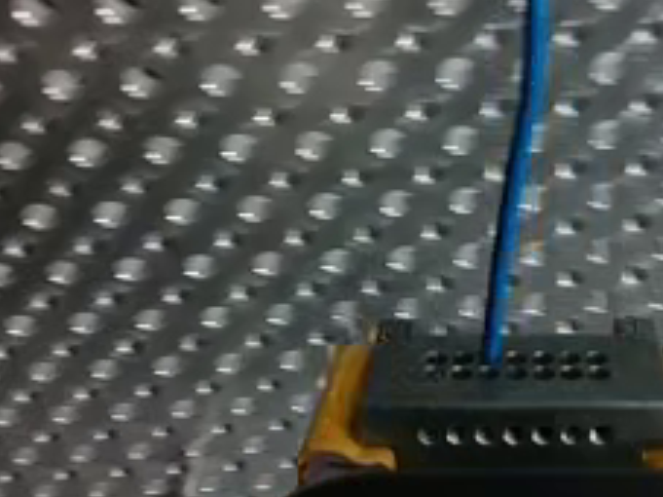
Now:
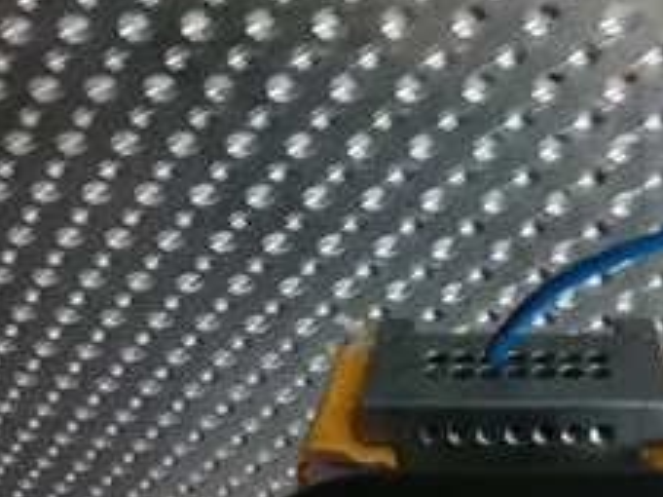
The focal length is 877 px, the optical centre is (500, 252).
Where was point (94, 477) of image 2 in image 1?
out of view
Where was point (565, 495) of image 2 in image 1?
on the gripper
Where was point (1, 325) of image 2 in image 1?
out of view
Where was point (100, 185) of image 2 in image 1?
out of view
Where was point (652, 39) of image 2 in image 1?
out of view
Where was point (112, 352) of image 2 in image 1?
out of view
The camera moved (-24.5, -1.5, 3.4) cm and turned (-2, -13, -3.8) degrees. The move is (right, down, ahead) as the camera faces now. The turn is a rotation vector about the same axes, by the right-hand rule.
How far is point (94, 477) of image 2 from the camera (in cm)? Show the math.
Match in image 1: out of view, so can't triangulate
Depth by eye ≈ 42.4 cm
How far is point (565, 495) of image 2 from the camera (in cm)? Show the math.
Match in image 1: it moves with the camera, so can't triangulate
Depth by eye ≈ 8.2 cm
